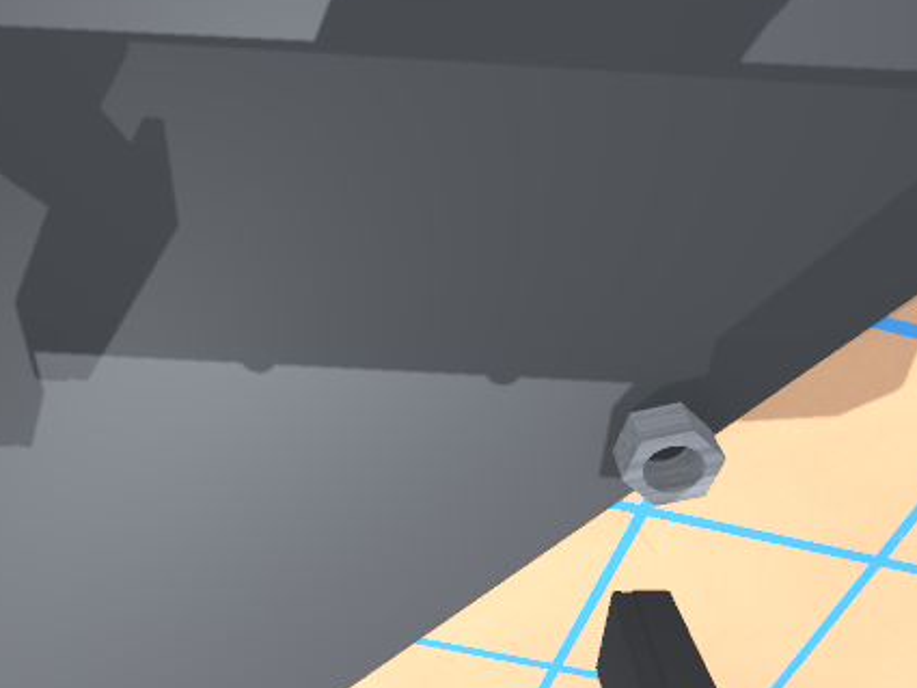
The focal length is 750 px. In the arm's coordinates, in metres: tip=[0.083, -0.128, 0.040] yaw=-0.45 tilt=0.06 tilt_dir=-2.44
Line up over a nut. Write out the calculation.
Nut: at (674, 471)
Going straight down, the gripper lands at: (290, 468)
Error right in the picture ≈ 0.060 m
Error up in the picture ≈ 0.005 m
Picture right, in the arm's axes = (cos(yaw), sin(yaw)) = (cos(-0.45), sin(-0.45)) = (0.900, -0.435)
Picture up, in the arm's axes = (-sin(yaw), cos(yaw)) = (0.435, 0.900)
Move = error right × picture right + error up × picture up = 0.060 × (0.900, -0.435) + 0.005 × (0.435, 0.900) = (0.056, -0.022) m
Target = tip + move = (0.083, -0.128) + (0.056, -0.022) = (0.139, -0.150) m
Distance to move = √(0.056² + (-0.022)²) = 0.060 m
Lined up before the move (within 0.02 m)? 0.060 ≥ 0.02, so no
